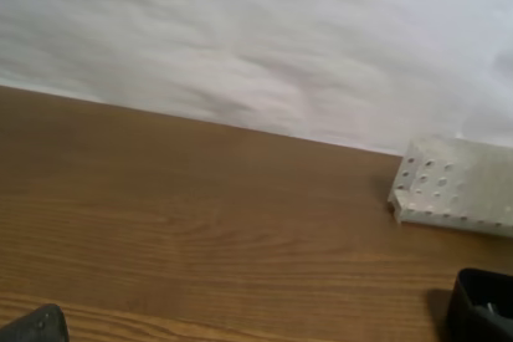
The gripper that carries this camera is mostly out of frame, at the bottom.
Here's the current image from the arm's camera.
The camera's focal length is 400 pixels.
What is the current distance between the fingertips and the rack located at (477,188) (mm)? -> 442 millimeters
